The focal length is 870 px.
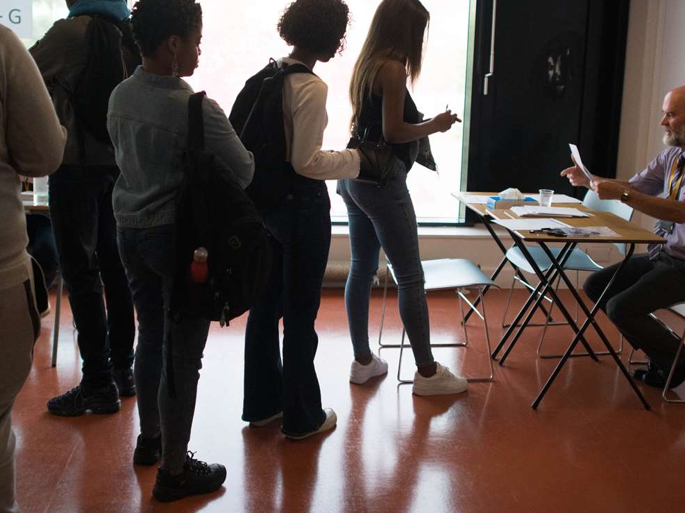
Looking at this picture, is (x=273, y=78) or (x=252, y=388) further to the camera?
(x=252, y=388)

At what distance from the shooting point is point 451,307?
486cm

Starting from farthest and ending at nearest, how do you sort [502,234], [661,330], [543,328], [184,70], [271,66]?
1. [502,234]
2. [543,328]
3. [661,330]
4. [271,66]
5. [184,70]

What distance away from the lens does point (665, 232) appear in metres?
3.65

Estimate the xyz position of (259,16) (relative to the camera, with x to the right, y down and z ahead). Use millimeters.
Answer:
(-484, -1397, 5010)

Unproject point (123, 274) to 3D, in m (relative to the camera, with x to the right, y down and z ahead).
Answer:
(-0.80, 0.07, 3.18)

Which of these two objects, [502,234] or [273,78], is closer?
[273,78]

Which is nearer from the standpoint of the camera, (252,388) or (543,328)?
(252,388)

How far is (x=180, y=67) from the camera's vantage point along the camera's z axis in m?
2.23

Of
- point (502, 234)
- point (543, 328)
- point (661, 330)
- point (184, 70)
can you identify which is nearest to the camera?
point (184, 70)

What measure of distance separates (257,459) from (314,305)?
550 mm

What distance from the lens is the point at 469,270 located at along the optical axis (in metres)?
3.74

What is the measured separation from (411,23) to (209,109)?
111 cm

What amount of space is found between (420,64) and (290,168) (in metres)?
0.77

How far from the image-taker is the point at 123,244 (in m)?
2.33

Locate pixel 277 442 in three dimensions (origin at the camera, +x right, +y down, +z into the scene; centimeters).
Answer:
(-23, 64, 304)

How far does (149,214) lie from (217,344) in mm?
1911

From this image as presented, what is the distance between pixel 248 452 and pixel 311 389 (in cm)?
31

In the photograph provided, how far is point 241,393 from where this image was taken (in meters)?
3.49

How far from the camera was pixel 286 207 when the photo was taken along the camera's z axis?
105 inches

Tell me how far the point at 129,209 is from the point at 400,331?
230cm

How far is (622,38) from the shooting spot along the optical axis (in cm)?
509

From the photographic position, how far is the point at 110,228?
3128 mm
